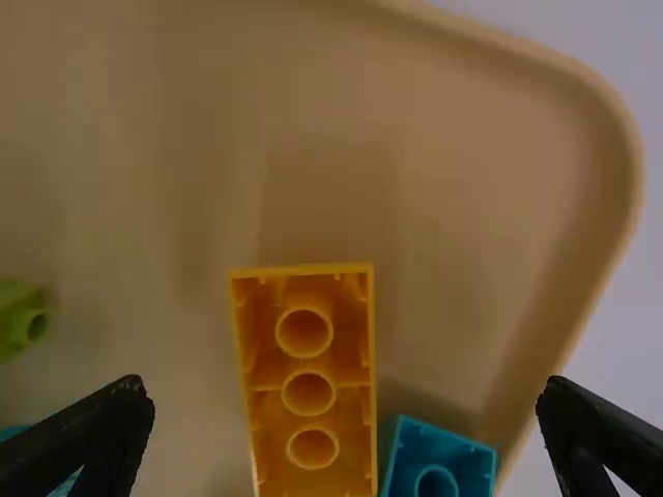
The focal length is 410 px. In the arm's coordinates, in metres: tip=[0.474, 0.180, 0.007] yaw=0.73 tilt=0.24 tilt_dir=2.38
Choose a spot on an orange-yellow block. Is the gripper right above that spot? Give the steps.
Orange-yellow block: pixel (311, 354)
Going straight down, the gripper lands at: (342, 391)
Offset right in the picture ≈ -0.008 m
Offset up in the picture ≈ 0.011 m
Picture right, in the arm's axes = (cos(yaw), sin(yaw)) = (cos(0.73), sin(0.73)) = (0.745, 0.667)
Picture up, in the arm's axes = (-sin(yaw), cos(yaw)) = (-0.667, 0.745)
Move = offset right × picture right + offset up × picture up = -0.008 × (0.745, 0.667) + 0.011 × (-0.667, 0.745) = (-0.013, 0.003) m
Goal = tip + move = (0.474, 0.180) + (-0.013, 0.003) = (0.461, 0.183) m
Length of the move = √((-0.013)² + 0.003²) = 0.013 m
Lined up (within 0.02 m)? 0.013 < 0.02, so yes
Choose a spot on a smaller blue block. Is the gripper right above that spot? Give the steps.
Smaller blue block: pixel (445, 458)
Going straight down, the gripper lands at: (342, 391)
Offset right in the picture ≈ 0.030 m
Offset up in the picture ≈ -0.031 m
Picture right, in the arm's axes = (cos(yaw), sin(yaw)) = (cos(0.73), sin(0.73)) = (0.745, 0.667)
Picture up, in the arm's axes = (-sin(yaw), cos(yaw)) = (-0.667, 0.745)
Move = offset right × picture right + offset up × picture up = 0.030 × (0.745, 0.667) + (-0.031) × (-0.667, 0.745) = (0.043, -0.003) m
Goal = tip + move = (0.474, 0.180) + (0.043, -0.003) = (0.517, 0.177) m
Length of the move = √(0.043² + (-0.003)²) = 0.043 m
Lined up (within 0.02 m)? 0.043 ≥ 0.02, so no
